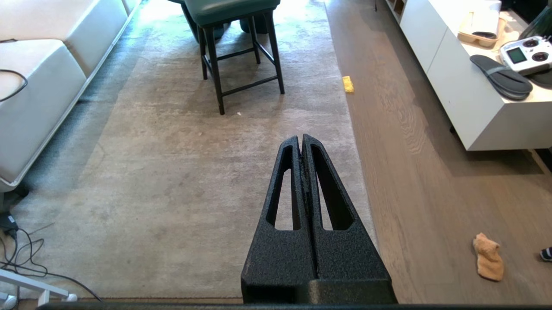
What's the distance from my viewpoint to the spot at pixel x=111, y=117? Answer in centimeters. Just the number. 167.1
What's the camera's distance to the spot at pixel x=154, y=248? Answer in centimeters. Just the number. 117.6
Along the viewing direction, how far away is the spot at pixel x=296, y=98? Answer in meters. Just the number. 1.706
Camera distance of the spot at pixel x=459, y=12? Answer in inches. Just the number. 57.3
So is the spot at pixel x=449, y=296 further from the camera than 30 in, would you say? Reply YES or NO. YES
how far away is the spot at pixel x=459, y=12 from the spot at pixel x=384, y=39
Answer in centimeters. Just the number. 66.2
